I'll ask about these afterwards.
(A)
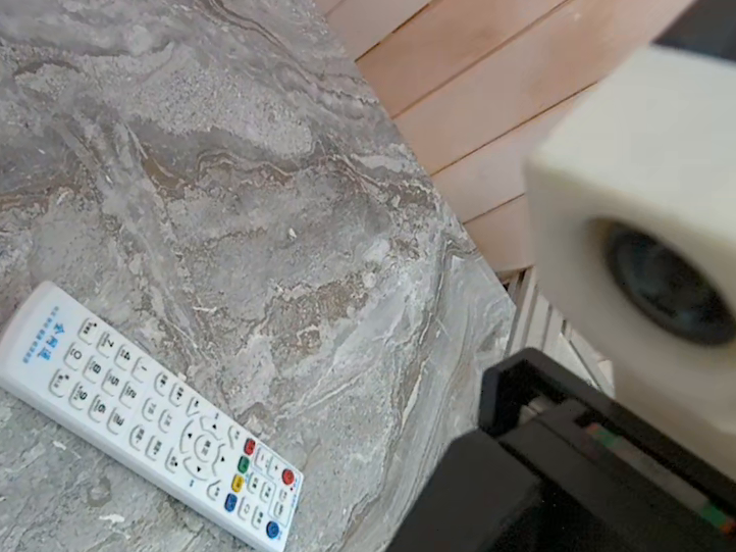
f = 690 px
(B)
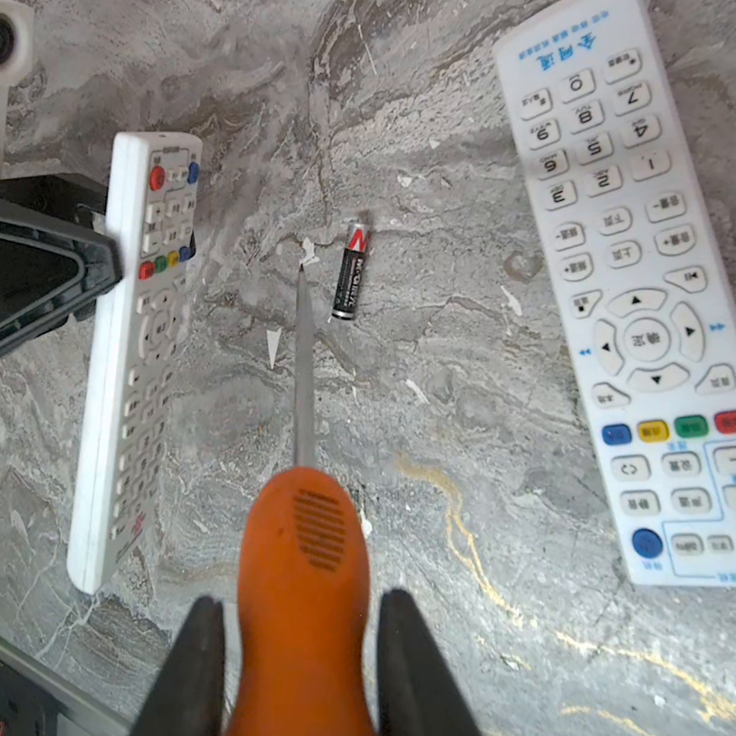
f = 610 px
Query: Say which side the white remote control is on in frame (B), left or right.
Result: Left.
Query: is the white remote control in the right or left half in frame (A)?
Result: Left.
